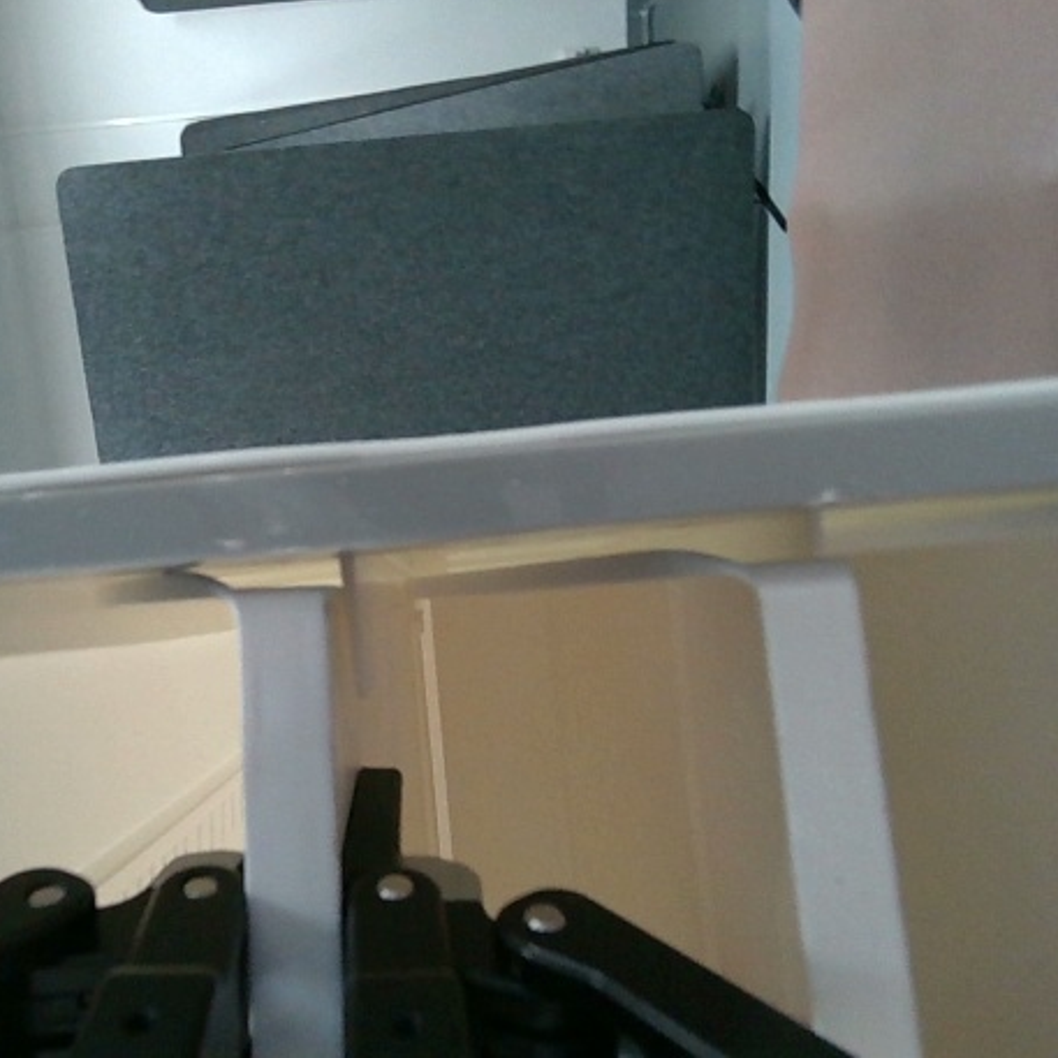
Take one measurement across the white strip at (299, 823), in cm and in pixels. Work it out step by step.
Physical size ≈ 1.2 cm
Opposite edges: (247, 826), (339, 821)
Apparent size = √((339 − 247)² + (826 − 821)²) = 92 px
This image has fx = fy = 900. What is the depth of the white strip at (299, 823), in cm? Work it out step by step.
Distance = focal length × physical size / apparent size = 900 × 1.2 / 92 = 11.7 cm
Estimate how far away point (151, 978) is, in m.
0.094
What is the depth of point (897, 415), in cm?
10.9
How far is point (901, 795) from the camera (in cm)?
16.1
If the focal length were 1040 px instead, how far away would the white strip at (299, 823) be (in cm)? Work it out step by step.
Distance = focal length × physical size / apparent size = 1040 × 1.2 / 92 = 13.6 cm
